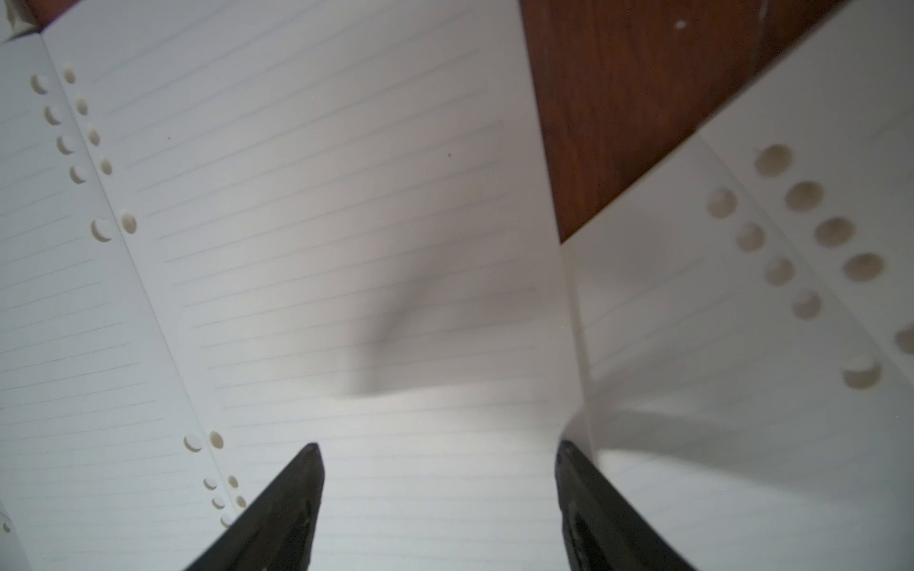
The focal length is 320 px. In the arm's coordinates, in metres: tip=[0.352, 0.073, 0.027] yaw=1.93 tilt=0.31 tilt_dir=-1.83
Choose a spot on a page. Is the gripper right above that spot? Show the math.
Page: pixel (319, 149)
Spot straight below the gripper: (459, 430)
Gap right in the image ~ -0.044 m
Gap up in the image ~ 0.084 m
Image right, in the arm's axes = (cos(yaw), sin(yaw)) = (cos(1.93), sin(1.93)) = (-0.352, 0.936)
Image up, in the arm's axes = (-sin(yaw), cos(yaw)) = (-0.936, -0.352)
Move = gap right * image right + gap up * image up = -0.044 * (-0.352, 0.936) + 0.084 * (-0.936, -0.352) = (-0.063, -0.071) m
Goal = tip + move = (0.352, 0.073) + (-0.063, -0.071) = (0.289, 0.002) m
Length of the move = sqrt((-0.063)**2 + (-0.071)**2) = 0.095 m
Lined up (within 0.02 m)? 0.095 >= 0.02, so no
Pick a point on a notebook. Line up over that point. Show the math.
Notebook: pixel (740, 270)
Spot straight below the gripper: (459, 430)
Gap right in the image ~ 0.066 m
Gap up in the image ~ 0.057 m
Image right, in the arm's axes = (cos(yaw), sin(yaw)) = (cos(1.93), sin(1.93)) = (-0.352, 0.936)
Image up, in the arm's axes = (-sin(yaw), cos(yaw)) = (-0.936, -0.352)
Move = gap right * image right + gap up * image up = 0.066 * (-0.352, 0.936) + 0.057 * (-0.936, -0.352) = (-0.077, 0.042) m
Goal = tip + move = (0.352, 0.073) + (-0.077, 0.042) = (0.275, 0.115) m
Length of the move = sqrt((-0.077)**2 + 0.042**2) = 0.088 m
Lined up to begin with (within 0.02 m)? 0.088 >= 0.02, so no
